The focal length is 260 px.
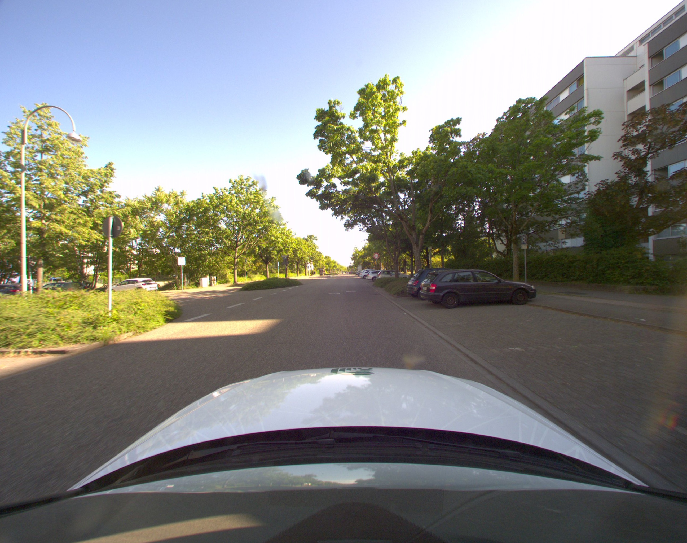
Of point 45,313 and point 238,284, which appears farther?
point 238,284

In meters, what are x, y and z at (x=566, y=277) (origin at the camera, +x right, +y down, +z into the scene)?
(13.00, 0.45, 15.36)

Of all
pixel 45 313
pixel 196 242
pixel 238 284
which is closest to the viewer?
pixel 45 313

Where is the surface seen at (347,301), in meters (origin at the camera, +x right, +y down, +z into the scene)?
(-0.04, 1.55, 12.97)

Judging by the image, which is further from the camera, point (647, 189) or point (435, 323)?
point (647, 189)

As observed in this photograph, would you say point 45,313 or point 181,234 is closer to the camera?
point 45,313

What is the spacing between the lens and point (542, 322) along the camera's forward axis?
6551 mm

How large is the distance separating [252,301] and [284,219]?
2045 cm

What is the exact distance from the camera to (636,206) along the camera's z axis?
12.5 metres

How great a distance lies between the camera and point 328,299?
1395 centimetres

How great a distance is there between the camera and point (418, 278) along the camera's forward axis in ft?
40.8

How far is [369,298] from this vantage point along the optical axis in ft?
47.0

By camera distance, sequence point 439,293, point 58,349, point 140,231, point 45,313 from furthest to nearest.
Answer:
point 140,231 → point 439,293 → point 45,313 → point 58,349

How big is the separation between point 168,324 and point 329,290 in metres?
13.3

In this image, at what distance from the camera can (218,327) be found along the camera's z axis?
7313 millimetres

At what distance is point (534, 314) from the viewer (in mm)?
7598

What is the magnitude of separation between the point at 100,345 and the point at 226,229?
29.8m

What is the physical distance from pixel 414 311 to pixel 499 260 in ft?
54.4

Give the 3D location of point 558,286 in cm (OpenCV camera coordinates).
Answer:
(1220, 93, 1490)

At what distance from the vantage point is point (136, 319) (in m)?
6.78

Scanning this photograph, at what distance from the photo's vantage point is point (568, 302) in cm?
896

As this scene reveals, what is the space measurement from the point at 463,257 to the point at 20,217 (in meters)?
34.4

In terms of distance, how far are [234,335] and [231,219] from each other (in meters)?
23.7
